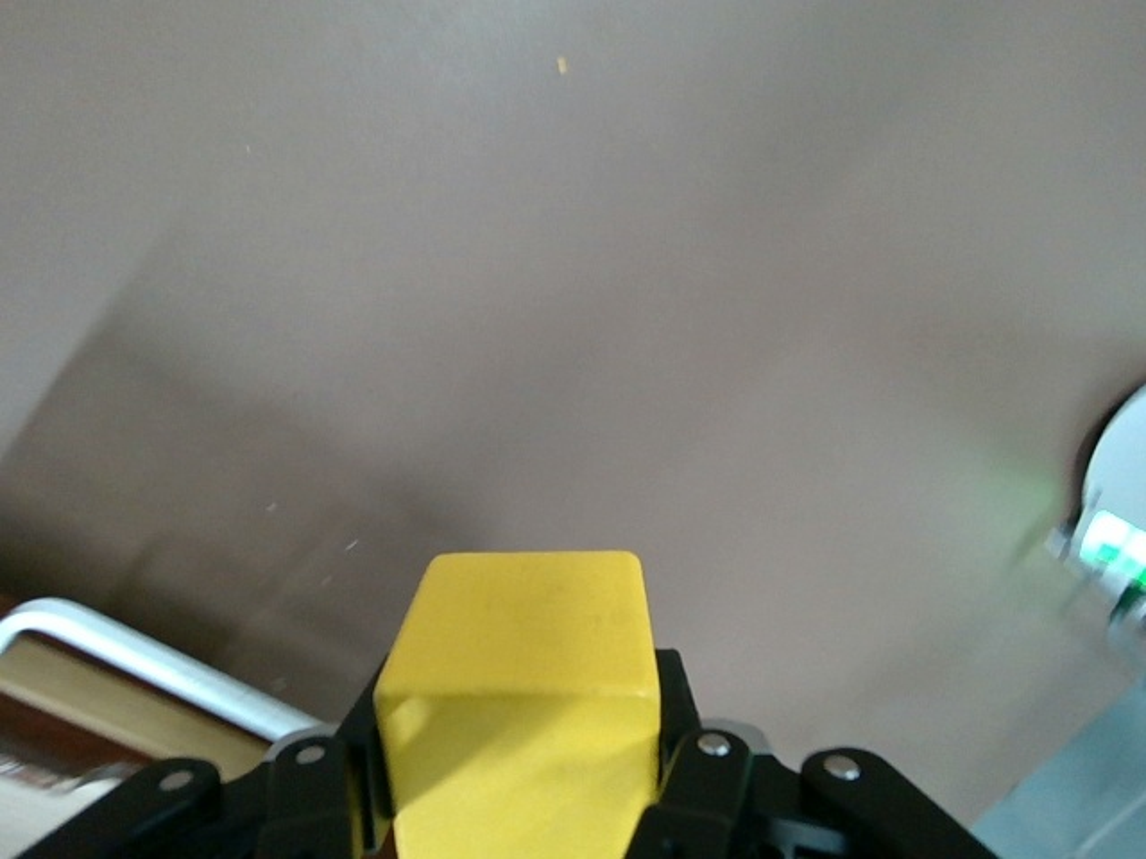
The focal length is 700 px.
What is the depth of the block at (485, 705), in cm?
11.9
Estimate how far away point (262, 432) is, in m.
0.41
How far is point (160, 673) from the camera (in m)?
0.30
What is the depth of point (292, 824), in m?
0.09
